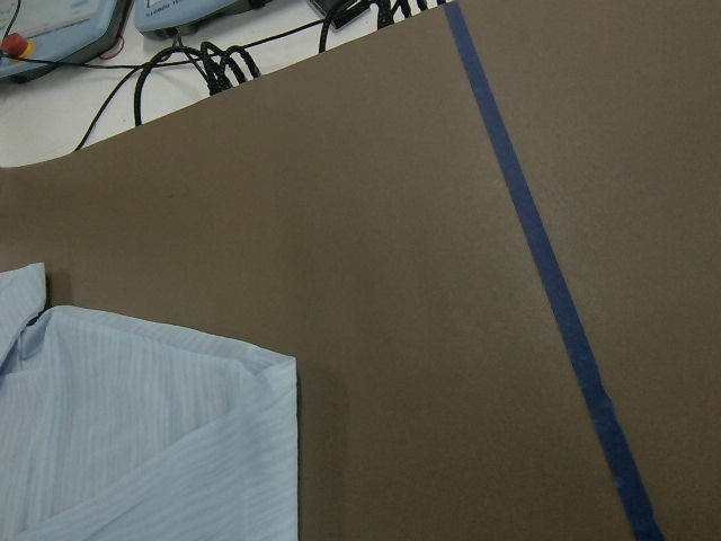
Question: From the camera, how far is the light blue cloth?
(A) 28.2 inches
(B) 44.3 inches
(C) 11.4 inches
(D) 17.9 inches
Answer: (C) 11.4 inches

